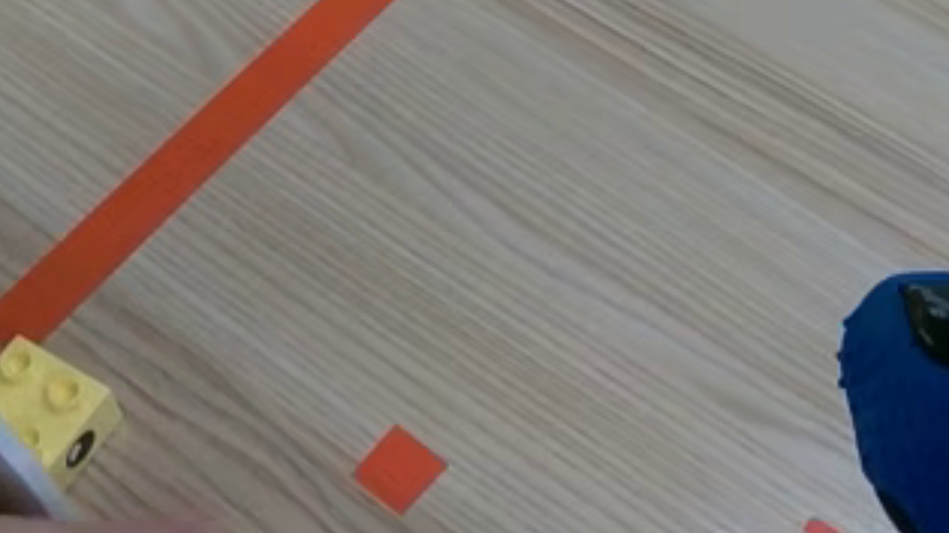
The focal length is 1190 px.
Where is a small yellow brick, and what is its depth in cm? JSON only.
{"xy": [52, 408], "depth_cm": 30.9}
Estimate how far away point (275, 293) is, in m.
0.353
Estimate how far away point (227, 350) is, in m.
0.343
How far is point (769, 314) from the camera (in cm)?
36.0
